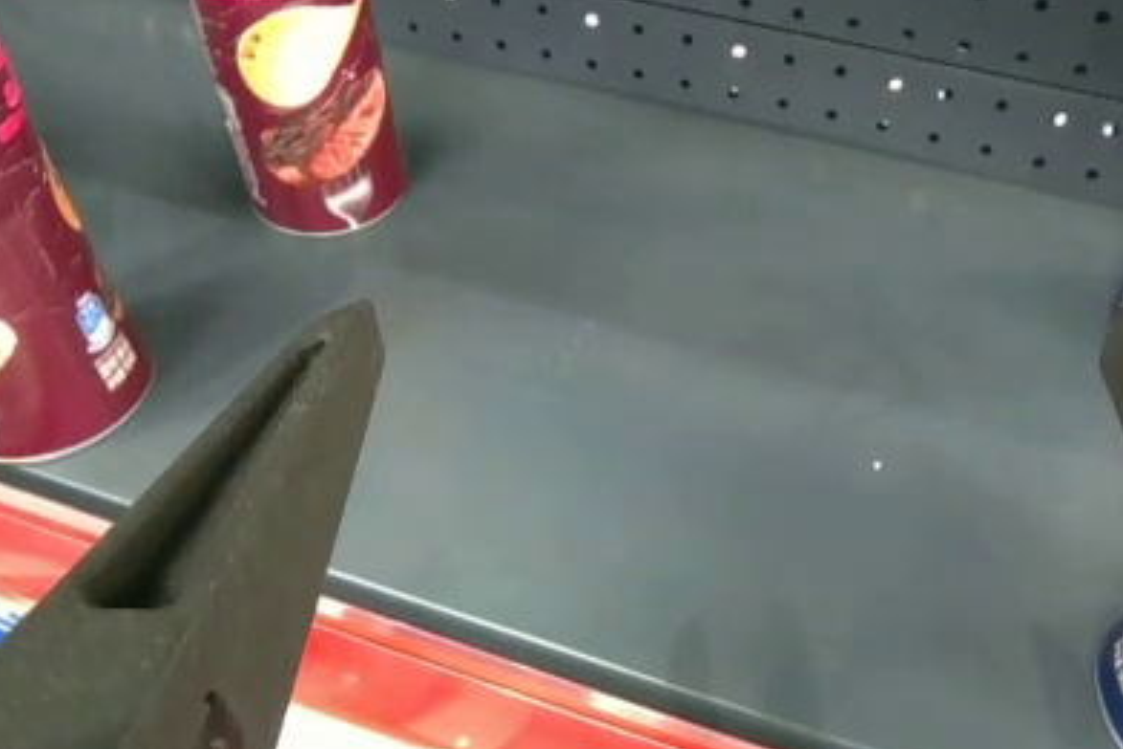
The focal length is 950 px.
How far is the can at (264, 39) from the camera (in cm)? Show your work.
True size ≈ 5.8 cm
Edges: (206, 51), (373, 17)
Apparent size = sqrt((373 - 206)^2 + (51 - 17)^2) = 170 px
Depth = focal length * true size / apparent size = 950 * 5.8 / 170 = 32.4 cm
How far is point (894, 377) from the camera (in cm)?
35.6
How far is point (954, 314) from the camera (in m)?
0.38
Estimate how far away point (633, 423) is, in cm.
33.4
